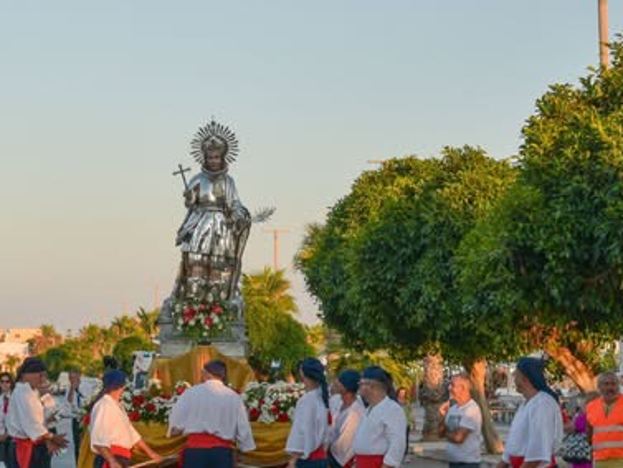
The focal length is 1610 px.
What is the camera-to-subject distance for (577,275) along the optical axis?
23.4m

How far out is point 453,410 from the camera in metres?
16.6

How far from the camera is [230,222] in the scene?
3017 centimetres

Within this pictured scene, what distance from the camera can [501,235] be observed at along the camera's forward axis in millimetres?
24608

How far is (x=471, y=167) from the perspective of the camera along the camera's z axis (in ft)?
141

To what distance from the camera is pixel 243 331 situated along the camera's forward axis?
3044 centimetres

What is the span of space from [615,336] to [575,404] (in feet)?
25.5

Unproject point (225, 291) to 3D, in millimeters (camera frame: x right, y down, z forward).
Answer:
(-1623, 1092, 30361)

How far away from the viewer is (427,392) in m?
44.8

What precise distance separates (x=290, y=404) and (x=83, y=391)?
396 inches

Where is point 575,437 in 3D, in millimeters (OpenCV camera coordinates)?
(2877, 2220, 17738)

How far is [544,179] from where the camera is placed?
24.6 m

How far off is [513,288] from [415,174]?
22.2 metres

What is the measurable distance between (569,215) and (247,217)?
8488mm

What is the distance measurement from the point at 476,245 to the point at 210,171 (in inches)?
202

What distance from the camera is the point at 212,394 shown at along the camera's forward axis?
14890 millimetres

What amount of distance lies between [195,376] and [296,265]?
52.5 meters

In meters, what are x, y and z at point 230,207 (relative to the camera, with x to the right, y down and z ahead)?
(-1.53, -0.50, 30.32)
